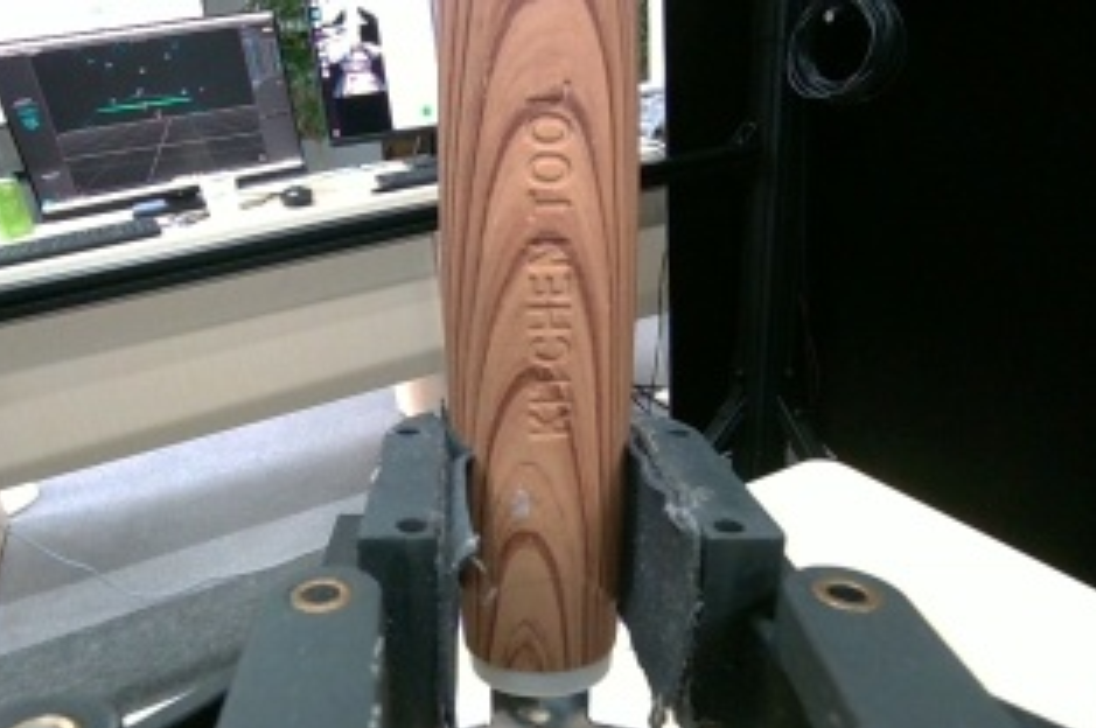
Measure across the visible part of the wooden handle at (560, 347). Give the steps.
Physical size: about 2.4 cm
Edges: (447, 349), (633, 346)
Apparent size = sqrt((633 - 447)^2 + (349 - 346)^2) = 186 px
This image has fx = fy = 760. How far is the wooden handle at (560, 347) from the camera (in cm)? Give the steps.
Distance from the camera = focal length * physical size / apparent size = 760 * 2.4 / 186 = 9.8 cm
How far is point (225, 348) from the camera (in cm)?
182.6
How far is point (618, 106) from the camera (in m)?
0.09
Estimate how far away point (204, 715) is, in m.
0.07
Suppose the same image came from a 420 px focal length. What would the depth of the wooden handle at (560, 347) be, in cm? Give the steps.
Distance from the camera = focal length * physical size / apparent size = 420 * 2.4 / 186 = 5.4 cm
